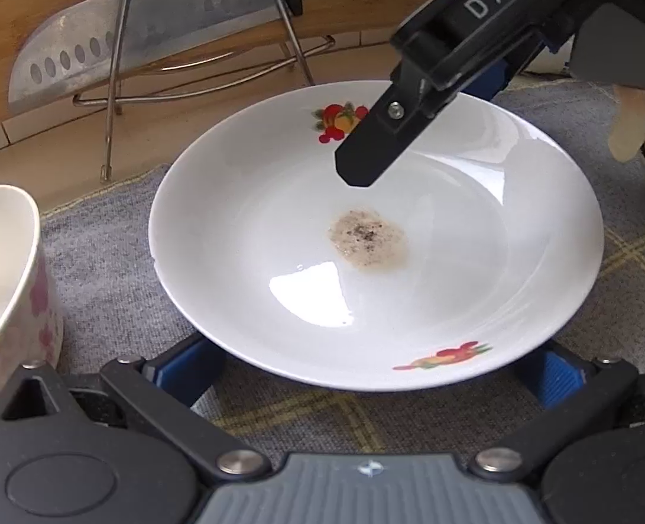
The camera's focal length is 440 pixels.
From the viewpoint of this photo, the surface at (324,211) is 19.6 centimeters away.
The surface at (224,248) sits 17.4 centimeters from the camera.
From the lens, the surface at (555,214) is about 16.2 centimeters away.
